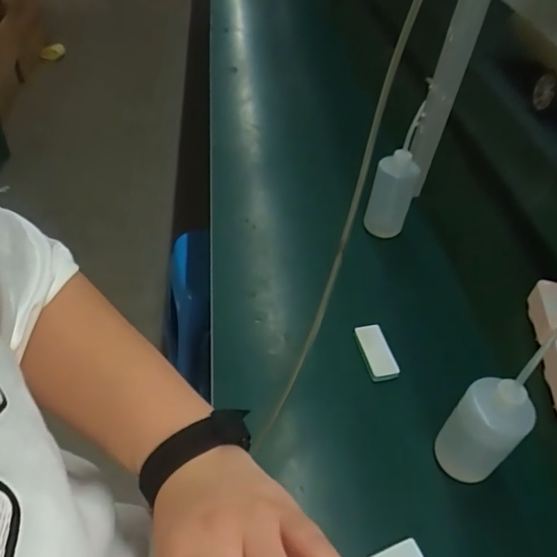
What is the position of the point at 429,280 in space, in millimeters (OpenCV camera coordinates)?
(245, 3, 798)

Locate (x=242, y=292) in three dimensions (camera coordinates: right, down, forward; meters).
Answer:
(-0.061, 0.024, 0.845)

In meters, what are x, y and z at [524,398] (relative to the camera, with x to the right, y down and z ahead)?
(0.260, 0.127, 0.522)

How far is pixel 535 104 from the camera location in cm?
129.1

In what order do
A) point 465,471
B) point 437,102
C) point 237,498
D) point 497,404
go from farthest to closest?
point 437,102 → point 465,471 → point 497,404 → point 237,498

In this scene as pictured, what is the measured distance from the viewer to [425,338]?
2.656 feet

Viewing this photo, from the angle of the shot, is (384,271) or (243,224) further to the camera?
(243,224)

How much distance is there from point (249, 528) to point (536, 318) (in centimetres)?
72.9

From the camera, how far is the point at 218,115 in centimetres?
125.5

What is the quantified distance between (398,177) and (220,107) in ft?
1.946

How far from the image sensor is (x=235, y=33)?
1454 millimetres

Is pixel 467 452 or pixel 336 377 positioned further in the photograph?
pixel 336 377

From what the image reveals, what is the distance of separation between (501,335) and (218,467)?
0.642 metres

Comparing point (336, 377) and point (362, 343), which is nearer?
point (362, 343)

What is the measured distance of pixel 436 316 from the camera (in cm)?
80.3

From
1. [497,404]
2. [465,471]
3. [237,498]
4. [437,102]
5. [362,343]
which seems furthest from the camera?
[437,102]

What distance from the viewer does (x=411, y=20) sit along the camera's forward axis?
0.473 meters

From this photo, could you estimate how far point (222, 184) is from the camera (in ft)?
4.207

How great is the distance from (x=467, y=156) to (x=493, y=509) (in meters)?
0.786

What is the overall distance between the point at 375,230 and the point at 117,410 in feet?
2.215

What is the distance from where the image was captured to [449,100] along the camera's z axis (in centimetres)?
82.4

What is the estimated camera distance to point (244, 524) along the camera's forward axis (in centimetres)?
23.6

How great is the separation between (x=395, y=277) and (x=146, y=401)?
54.7 cm
